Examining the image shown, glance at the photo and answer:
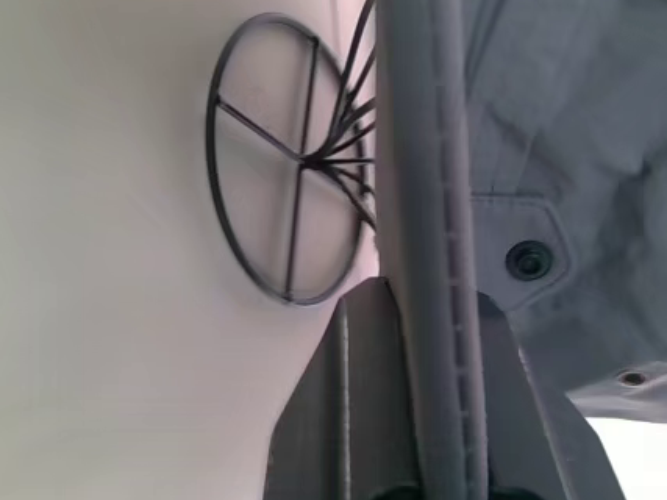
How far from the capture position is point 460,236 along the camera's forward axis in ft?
0.205

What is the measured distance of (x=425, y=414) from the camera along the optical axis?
0.202 ft

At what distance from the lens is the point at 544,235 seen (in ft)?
0.387

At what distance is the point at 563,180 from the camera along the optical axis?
0.115 m

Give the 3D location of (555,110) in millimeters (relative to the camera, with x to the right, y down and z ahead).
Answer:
(40, -25, 112)

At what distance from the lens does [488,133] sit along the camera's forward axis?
0.112 m

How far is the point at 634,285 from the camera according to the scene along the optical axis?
0.122 meters

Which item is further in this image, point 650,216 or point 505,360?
point 650,216

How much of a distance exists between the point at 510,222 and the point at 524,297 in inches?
0.61

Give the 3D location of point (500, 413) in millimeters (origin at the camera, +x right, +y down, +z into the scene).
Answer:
(17, 17, 65)

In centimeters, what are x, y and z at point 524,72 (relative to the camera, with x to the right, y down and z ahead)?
(3.3, -3.1, 10.9)

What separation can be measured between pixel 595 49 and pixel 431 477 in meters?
0.084

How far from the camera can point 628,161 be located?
11.5 cm

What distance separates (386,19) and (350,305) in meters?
0.034

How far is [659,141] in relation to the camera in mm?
114

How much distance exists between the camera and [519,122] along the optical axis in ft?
0.367

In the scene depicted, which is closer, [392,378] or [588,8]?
[392,378]

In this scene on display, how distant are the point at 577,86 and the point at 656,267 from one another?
0.039 meters

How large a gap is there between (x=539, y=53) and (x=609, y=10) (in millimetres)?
14

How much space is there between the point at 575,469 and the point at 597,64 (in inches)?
3.00
